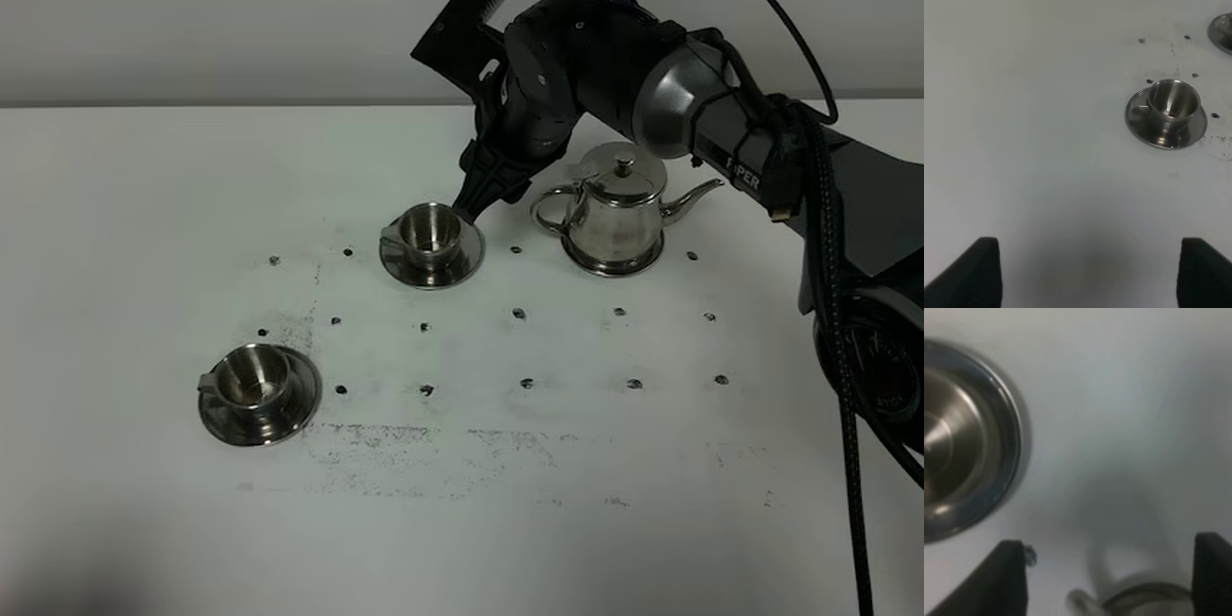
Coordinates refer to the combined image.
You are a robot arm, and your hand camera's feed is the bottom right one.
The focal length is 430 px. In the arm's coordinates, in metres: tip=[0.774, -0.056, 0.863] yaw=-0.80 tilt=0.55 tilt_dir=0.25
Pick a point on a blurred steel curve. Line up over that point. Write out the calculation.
Blurred steel curve: at (1138, 597)
Spot straight below the gripper: (1028, 521)
Offset right in the image ≈ 0.059 m
Offset up in the image ≈ -0.041 m
Image right, in the arm's axes = (cos(yaw), sin(yaw)) = (cos(-0.80), sin(-0.80)) = (0.697, -0.717)
Image up, in the arm's axes = (-sin(yaw), cos(yaw)) = (0.717, 0.697)
Move = offset right * image right + offset up * image up = 0.059 * (0.697, -0.717) + (-0.041) * (0.717, 0.697) = (0.012, -0.071) m
New position = tip + move = (0.774, -0.056) + (0.012, -0.071) = (0.786, -0.127) m
Distance to move = sqrt(0.012^2 + (-0.071)^2) = 0.072 m
Lined up before moving (within 0.02 m)? 0.072 >= 0.02, so no
